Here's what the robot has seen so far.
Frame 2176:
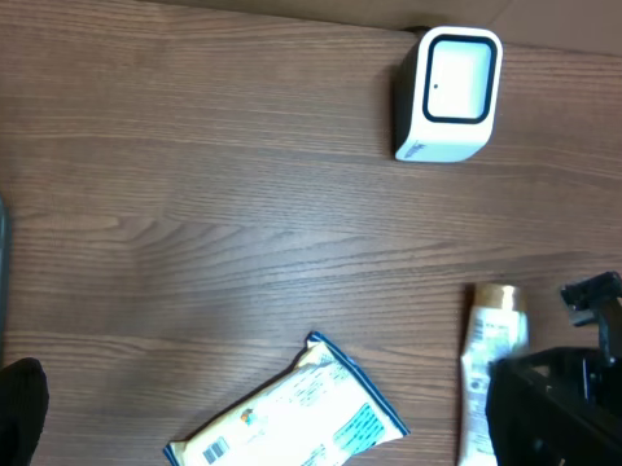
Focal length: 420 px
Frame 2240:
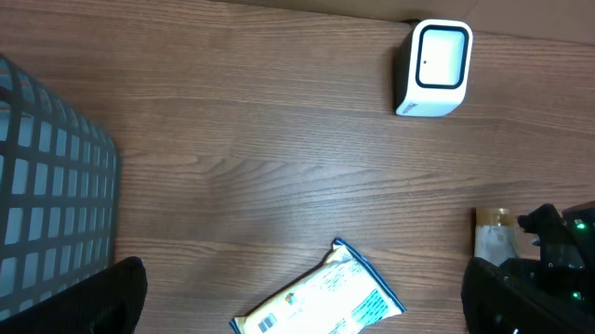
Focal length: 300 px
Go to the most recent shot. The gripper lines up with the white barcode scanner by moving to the right.
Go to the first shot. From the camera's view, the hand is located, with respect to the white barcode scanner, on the left.
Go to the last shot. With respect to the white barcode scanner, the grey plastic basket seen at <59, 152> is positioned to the left in the frame.
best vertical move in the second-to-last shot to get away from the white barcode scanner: down
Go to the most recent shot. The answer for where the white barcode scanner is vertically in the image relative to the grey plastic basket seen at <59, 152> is up.
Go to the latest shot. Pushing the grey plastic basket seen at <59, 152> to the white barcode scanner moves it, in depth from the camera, farther
